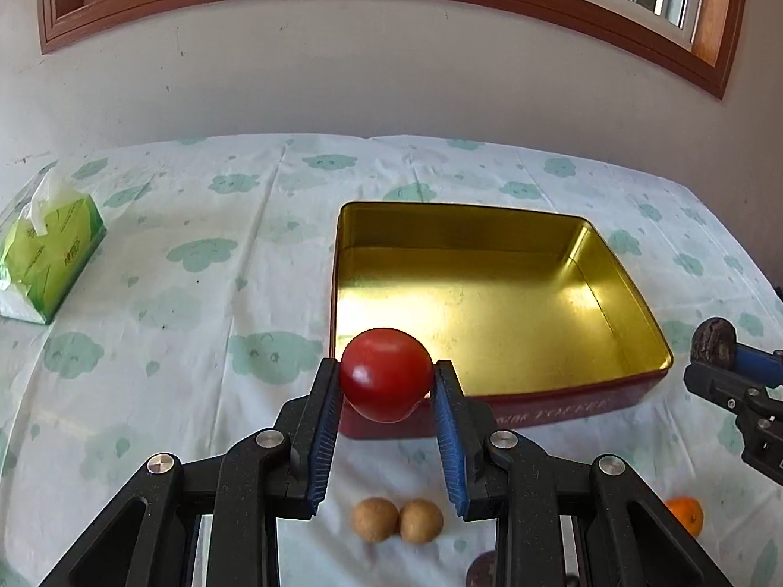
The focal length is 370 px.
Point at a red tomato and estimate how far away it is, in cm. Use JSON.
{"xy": [384, 366], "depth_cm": 10.8}
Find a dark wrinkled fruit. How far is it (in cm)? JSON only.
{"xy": [480, 578], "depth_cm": 12.9}
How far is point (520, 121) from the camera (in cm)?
61.9
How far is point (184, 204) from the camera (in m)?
0.363
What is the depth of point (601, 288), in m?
0.294
